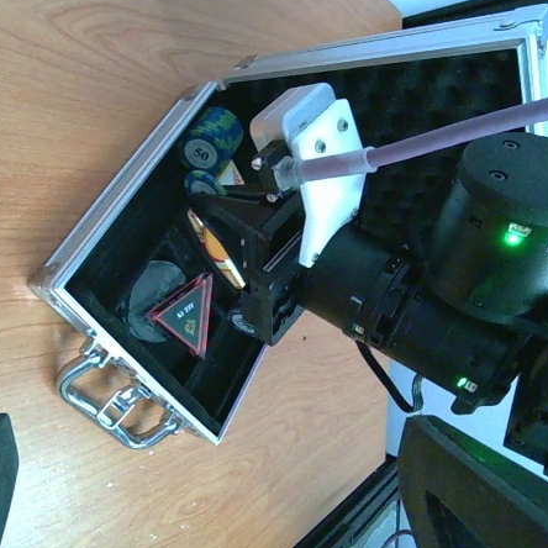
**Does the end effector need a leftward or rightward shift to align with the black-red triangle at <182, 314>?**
Horizontally, the black-red triangle at <182, 314> is offset from the gripper to the left.

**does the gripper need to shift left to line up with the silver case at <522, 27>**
nope

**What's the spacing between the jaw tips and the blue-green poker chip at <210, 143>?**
From the end effector fingertips to the blue-green poker chip at <210, 143> it is 29.2 cm.

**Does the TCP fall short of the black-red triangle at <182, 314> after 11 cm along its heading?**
yep

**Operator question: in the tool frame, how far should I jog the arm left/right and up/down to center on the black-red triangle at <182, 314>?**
Aligning the claw with the black-red triangle at <182, 314> in the tool frame takes 1.9 cm left and 11.3 cm down.

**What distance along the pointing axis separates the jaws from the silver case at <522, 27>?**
Looking down the gripper's axis, the fingertips are behind the silver case at <522, 27> by 17.8 cm.

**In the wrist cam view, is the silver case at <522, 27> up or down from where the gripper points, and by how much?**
To line the gripper up with the silver case at <522, 27> in its own frame, it must move 8.0 cm up.

